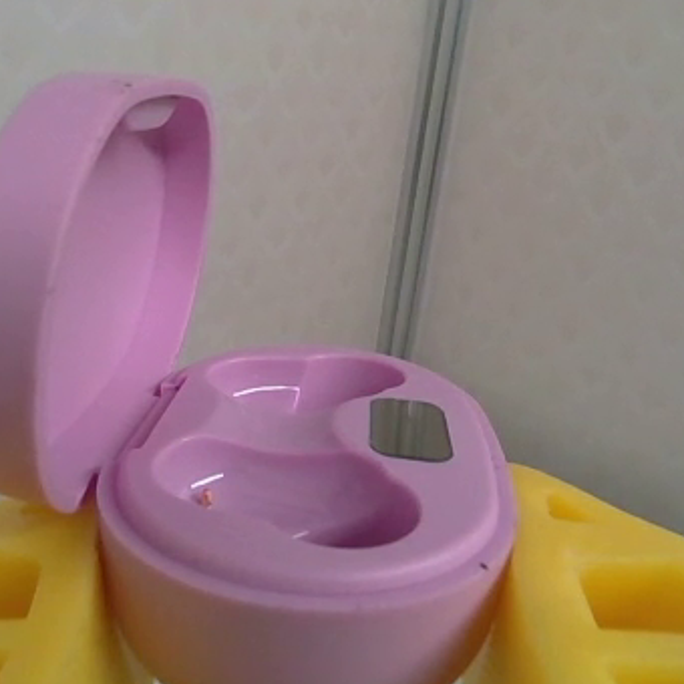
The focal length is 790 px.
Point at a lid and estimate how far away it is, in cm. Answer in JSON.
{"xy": [65, 397], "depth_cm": 8.3}
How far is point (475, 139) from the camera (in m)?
0.908
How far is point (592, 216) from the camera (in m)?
0.825
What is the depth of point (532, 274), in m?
0.887
